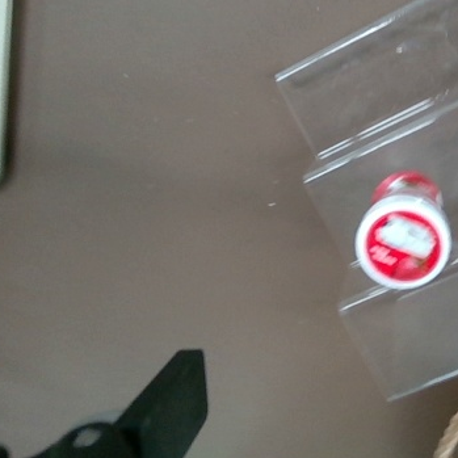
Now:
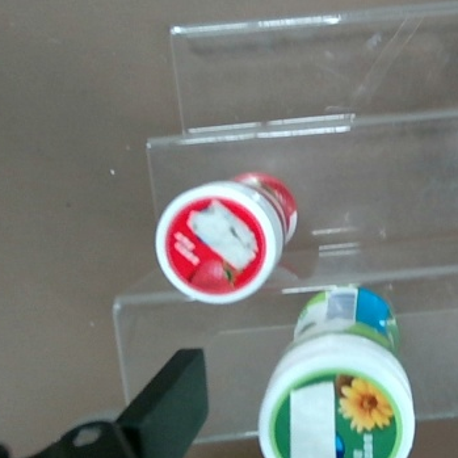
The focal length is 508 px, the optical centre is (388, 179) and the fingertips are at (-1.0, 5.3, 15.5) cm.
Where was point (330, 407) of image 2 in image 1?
out of view
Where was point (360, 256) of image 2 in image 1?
out of view
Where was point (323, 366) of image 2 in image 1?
out of view
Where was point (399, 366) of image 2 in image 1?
out of view
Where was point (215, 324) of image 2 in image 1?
[418, 300]
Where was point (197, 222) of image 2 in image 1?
[383, 235]
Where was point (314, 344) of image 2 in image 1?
out of view
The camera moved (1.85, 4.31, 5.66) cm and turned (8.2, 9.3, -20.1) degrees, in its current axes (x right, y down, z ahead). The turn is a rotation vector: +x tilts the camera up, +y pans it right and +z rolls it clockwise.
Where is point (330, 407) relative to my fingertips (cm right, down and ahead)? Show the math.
In image 1: out of view, so can't triangulate
Estimated depth ~ 17.2 cm
Right of the camera = (x - centre x) * depth / focal length = (330 - 388) * 17.2 / 508 = -2.0 cm
Down from the camera = (y - centre y) * depth / focal length = (407 - 179) * 17.2 / 508 = 7.7 cm
From the fingertips = (right, down, depth) - fingertips = (-2.0, 7.7, 17.2) - (-1.0, 5.3, 15.5) = (-1.0, 2.4, 1.7) cm
Between the fingers? no
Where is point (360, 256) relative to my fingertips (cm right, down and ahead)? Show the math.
In image 1: out of view, so can't triangulate
Estimated depth ~ 38.9 cm
Right of the camera = (x - centre x) * depth / focal length = (360 - 388) * 38.9 / 508 = -2.1 cm
Down from the camera = (y - centre y) * depth / focal length = (256 - 179) * 38.9 / 508 = 5.9 cm
From the fingertips = (right, down, depth) - fingertips = (-2.1, 5.9, 38.9) - (-1.0, 5.3, 15.5) = (-1.1, 0.6, 23.4) cm
Between the fingers? no
